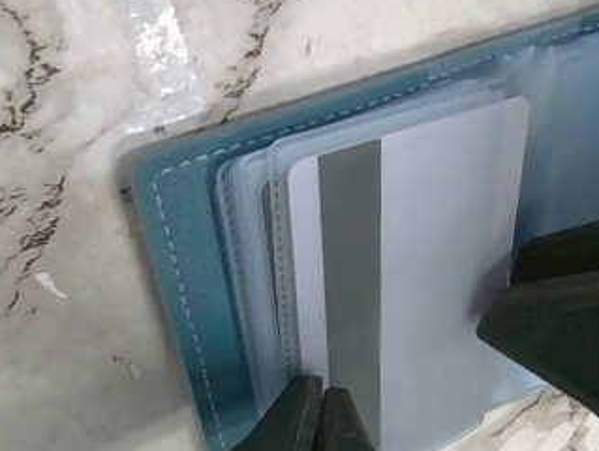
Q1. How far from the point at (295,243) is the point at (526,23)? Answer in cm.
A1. 6.9 centimetres

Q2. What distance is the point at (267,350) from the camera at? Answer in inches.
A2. 5.6 inches

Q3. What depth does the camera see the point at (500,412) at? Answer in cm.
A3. 21.0 centimetres

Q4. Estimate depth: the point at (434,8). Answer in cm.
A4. 14.2 centimetres

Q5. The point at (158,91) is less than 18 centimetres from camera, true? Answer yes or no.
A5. Yes

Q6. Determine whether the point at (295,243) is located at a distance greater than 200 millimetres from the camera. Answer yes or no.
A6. No

